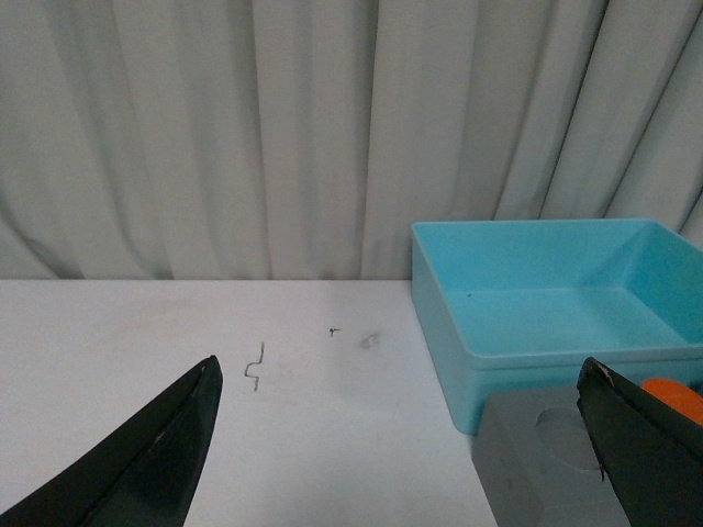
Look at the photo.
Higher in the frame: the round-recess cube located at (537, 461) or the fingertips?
the fingertips
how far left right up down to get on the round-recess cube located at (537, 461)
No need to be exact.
11 centimetres right, then 17 centimetres down
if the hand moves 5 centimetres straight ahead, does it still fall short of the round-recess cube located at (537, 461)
yep
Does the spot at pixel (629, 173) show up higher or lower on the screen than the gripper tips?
higher
